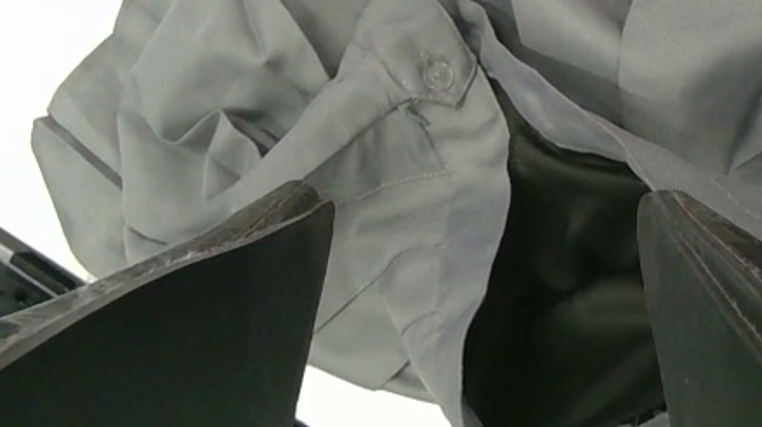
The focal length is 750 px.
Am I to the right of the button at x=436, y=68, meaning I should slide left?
yep
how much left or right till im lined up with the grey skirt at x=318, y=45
It's 9.1 centimeters to the left.
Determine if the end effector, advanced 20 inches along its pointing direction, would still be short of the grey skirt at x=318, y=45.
nope
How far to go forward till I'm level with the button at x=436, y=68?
16.6 centimeters.
